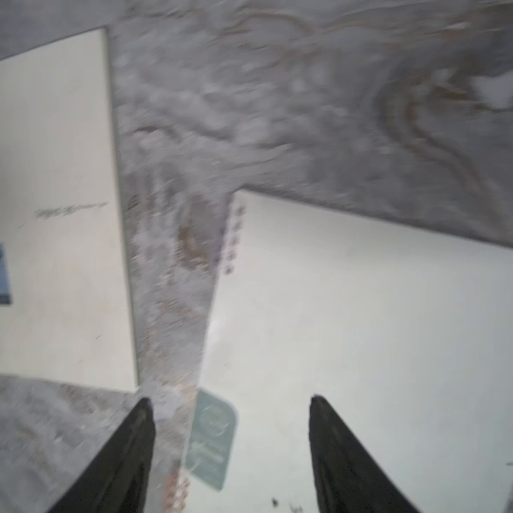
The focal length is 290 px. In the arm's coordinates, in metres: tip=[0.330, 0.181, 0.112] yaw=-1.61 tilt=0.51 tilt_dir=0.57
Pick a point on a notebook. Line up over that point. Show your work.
Notebook: at (416, 325)
Where the gripper would land: (283, 324)
Gap right in the image ≈ 0.078 m
Gap up in the image ≈ 0.007 m
Image right, in the arm's axes = (cos(yaw), sin(yaw)) = (cos(-1.61), sin(-1.61)) = (-0.039, -0.999)
Image up, in the arm's axes = (-sin(yaw), cos(yaw)) = (0.999, -0.039)
Move = gap right * image right + gap up * image up = 0.078 * (-0.039, -0.999) + 0.007 * (0.999, -0.039) = (0.004, -0.078) m
Goal = tip + move = (0.330, 0.181) + (0.004, -0.078) = (0.334, 0.103) m
Distance to move = sqrt(0.004^2 + (-0.078)^2) = 0.078 m
Lined up before moving (within 0.02 m)? 0.078 >= 0.02, so no
